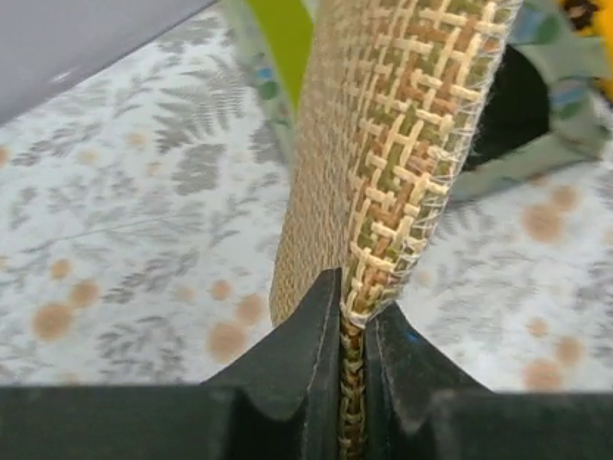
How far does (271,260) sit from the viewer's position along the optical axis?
627 millimetres

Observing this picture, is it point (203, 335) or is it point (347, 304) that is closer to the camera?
point (347, 304)

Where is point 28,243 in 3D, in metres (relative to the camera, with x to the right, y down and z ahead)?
(-0.298, 0.014, 0.648)

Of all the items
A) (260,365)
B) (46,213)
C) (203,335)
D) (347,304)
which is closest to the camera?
(260,365)

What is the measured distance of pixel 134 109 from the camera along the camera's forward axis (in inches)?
27.54

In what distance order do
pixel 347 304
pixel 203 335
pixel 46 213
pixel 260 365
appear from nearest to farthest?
pixel 260 365 < pixel 347 304 < pixel 203 335 < pixel 46 213

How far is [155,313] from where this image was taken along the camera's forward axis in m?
0.62

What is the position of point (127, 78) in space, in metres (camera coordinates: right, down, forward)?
(-0.216, -0.184, 0.715)

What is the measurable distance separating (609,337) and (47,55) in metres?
0.70

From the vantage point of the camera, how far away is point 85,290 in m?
0.62

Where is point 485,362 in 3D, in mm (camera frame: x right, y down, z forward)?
(184, 136, 579)

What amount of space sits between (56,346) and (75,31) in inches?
13.90

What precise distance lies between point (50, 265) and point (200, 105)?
0.799 feet

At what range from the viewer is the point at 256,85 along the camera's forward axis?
2.259 ft

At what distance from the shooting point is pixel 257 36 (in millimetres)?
643

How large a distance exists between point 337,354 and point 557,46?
502mm

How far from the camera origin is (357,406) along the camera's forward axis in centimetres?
10.7

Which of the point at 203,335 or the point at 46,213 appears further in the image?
the point at 46,213

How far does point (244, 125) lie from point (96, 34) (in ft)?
0.69

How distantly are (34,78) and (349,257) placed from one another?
69.1 cm

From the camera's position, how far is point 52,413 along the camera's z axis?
35 mm

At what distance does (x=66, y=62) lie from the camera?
27.82 inches
